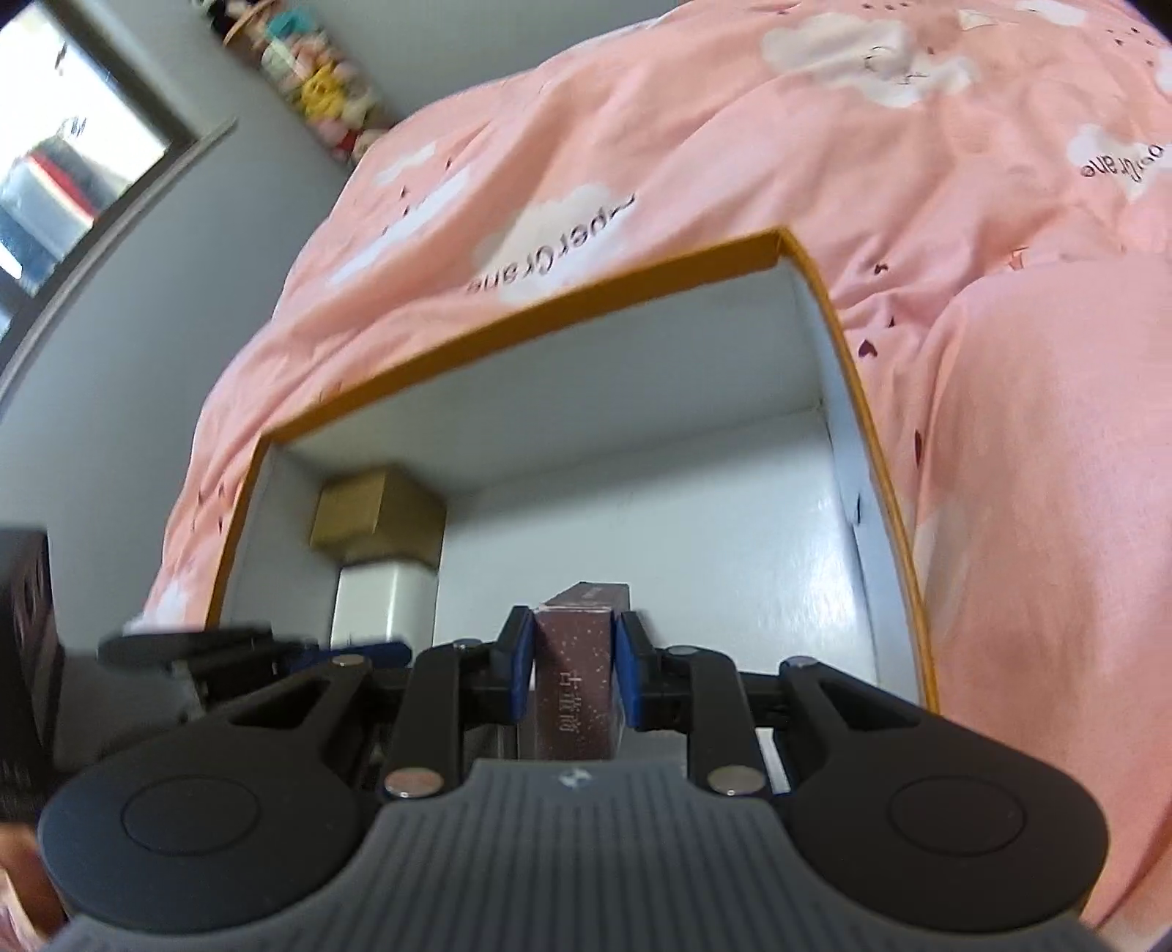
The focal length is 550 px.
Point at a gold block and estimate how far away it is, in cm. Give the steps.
Position in the image: (380, 513)
Endpoints: (376, 559), (380, 469)
Size in the image = sqrt((380 - 376)^2 + (559 - 469)^2) = 90 px
Physical size ≈ 5.1 cm
Depth = focal length * physical size / size in the image = 550 * 5.1 / 90 = 31.2 cm
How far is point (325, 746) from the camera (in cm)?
6.0
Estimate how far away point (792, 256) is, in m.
0.171
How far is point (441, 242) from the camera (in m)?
0.430
